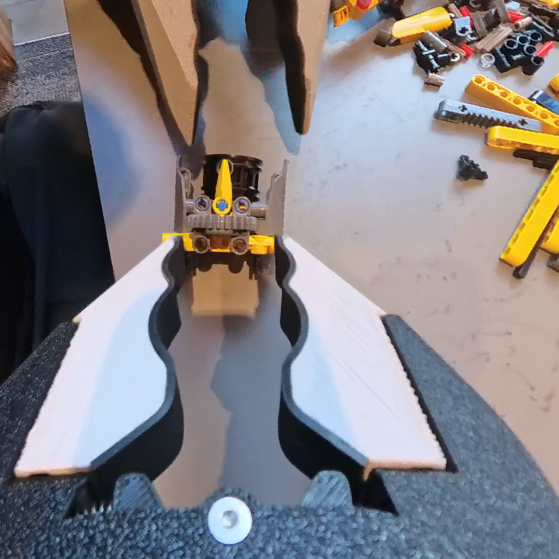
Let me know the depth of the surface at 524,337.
20 centimeters

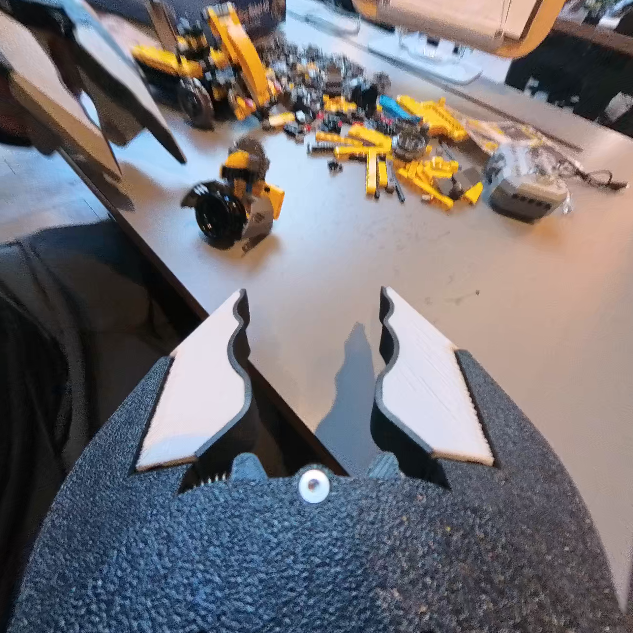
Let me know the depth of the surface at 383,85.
43 centimeters

